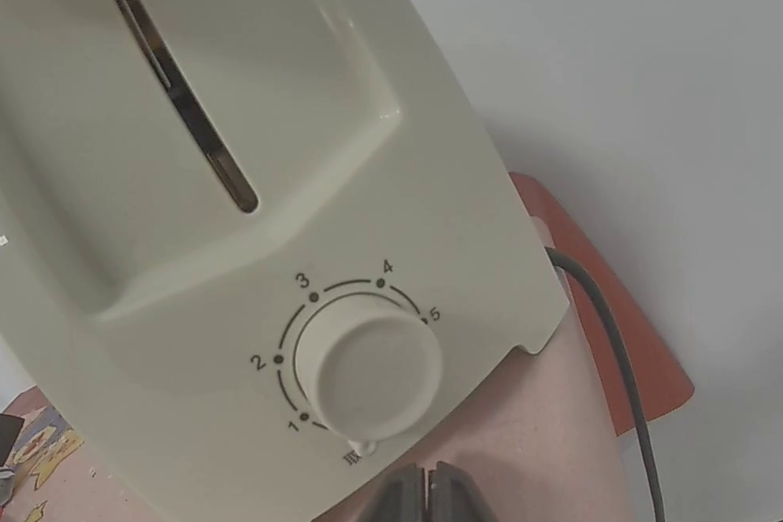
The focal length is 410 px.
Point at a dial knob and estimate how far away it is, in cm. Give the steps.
Position in the image: (365, 359)
Opposite edges: (316, 417), (416, 317)
Span in pixels = sqrt((416 - 316)^2 + (417 - 317)^2) = 141 px
Real span ≈ 3.0 cm
Depth = focal length * real span / span in pixels = 410 * 3.0 / 141 = 8.7 cm
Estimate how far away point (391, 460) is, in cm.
10.1
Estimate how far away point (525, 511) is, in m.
0.086
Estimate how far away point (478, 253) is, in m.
0.110
